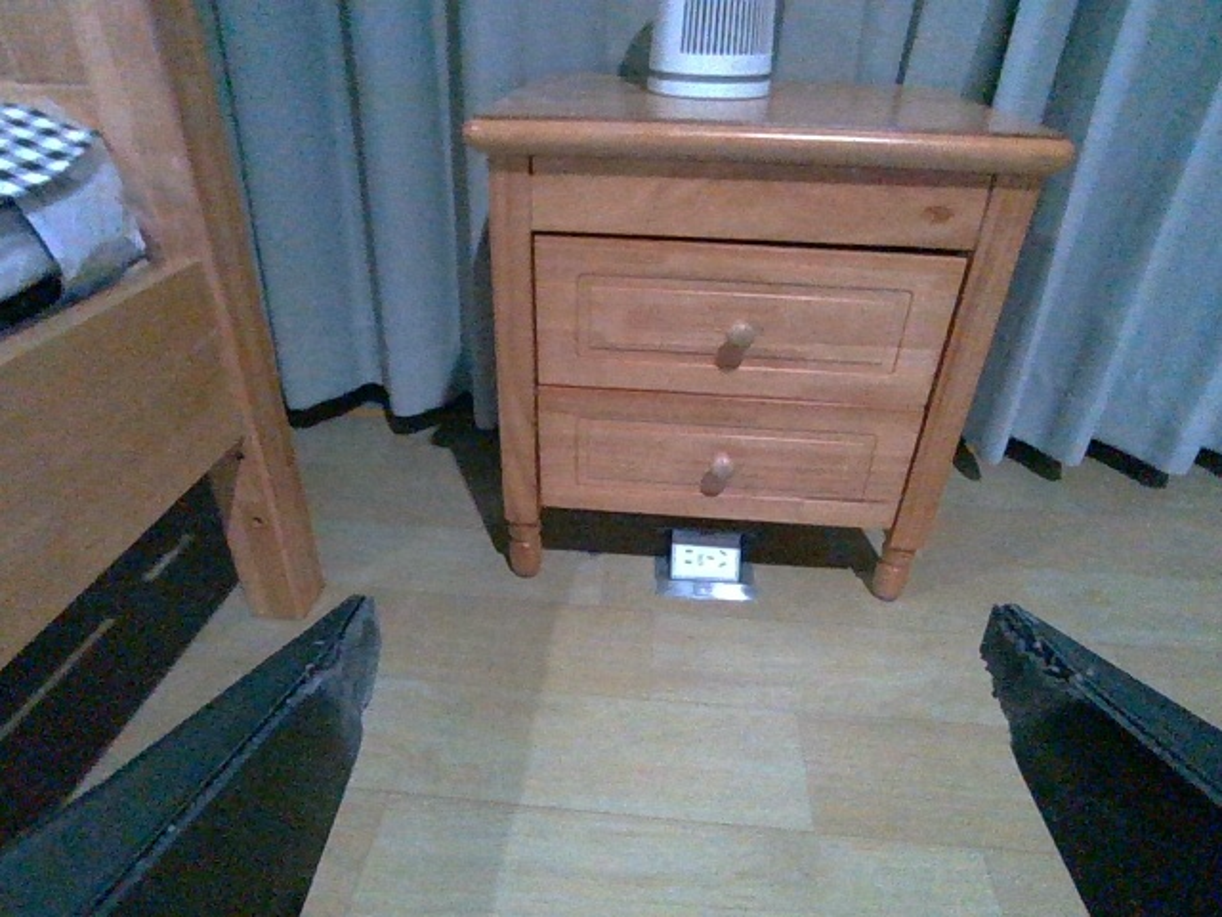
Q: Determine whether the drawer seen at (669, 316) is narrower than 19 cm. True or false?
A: True.
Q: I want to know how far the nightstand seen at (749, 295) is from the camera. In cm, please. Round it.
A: Roughly 66 cm.
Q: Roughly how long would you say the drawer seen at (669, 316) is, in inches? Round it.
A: Roughly 14 in.
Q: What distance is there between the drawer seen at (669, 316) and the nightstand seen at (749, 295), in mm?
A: Roughly 72 mm.
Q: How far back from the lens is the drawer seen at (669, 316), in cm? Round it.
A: Roughly 68 cm.
